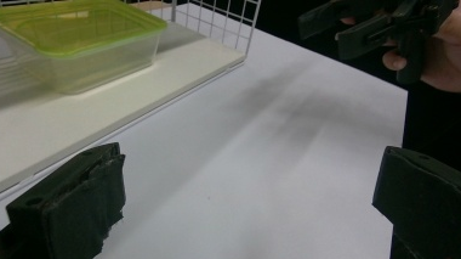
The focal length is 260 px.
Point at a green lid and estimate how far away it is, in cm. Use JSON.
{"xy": [68, 28], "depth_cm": 31.6}
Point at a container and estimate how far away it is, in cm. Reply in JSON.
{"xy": [77, 55], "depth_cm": 22.7}
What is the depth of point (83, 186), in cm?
6.6
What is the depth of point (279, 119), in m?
0.325
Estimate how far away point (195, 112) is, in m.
0.303
